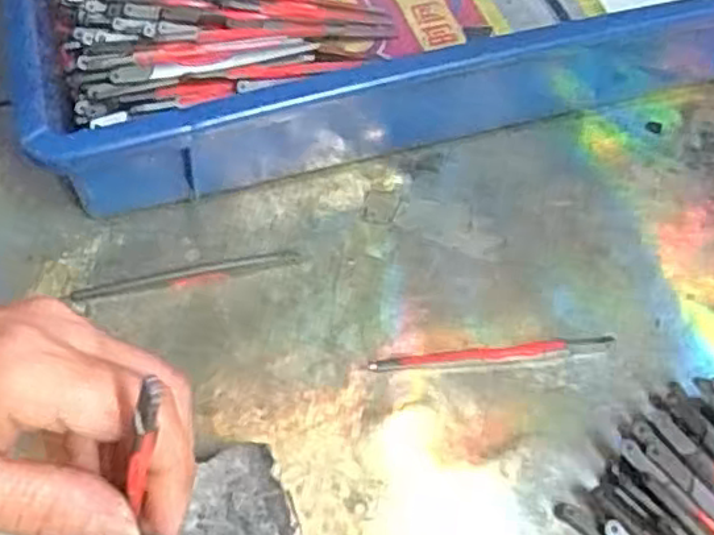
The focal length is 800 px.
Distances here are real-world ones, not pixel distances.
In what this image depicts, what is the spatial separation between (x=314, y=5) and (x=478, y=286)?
0.185 metres

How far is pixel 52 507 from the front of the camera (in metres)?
0.235

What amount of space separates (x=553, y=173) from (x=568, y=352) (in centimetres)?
10.0

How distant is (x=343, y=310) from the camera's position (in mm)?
365

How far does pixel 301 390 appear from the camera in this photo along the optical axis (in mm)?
346

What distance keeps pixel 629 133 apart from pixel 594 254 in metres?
0.085

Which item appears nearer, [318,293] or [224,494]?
[224,494]

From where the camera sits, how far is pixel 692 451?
1.079 ft

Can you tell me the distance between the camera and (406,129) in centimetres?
40.9

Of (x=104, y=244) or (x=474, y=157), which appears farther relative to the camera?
(x=474, y=157)

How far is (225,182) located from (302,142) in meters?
0.044

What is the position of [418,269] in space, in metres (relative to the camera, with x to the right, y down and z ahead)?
(0.028, 0.000, 0.378)

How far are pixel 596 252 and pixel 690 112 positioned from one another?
0.384 ft

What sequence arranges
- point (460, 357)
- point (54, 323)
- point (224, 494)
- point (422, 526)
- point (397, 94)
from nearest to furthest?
1. point (54, 323)
2. point (224, 494)
3. point (422, 526)
4. point (460, 357)
5. point (397, 94)

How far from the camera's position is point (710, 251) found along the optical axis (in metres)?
0.393

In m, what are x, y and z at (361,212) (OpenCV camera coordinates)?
(0.002, -0.027, 0.393)

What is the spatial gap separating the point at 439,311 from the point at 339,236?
6.0 centimetres

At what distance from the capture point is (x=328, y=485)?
1.074 ft

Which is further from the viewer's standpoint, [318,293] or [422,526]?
[318,293]

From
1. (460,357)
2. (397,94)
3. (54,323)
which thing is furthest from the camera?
(397,94)

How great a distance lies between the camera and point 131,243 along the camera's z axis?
1.232 ft

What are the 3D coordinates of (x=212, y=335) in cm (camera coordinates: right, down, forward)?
(-6.4, 2.9, 35.6)

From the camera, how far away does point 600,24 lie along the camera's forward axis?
362 mm
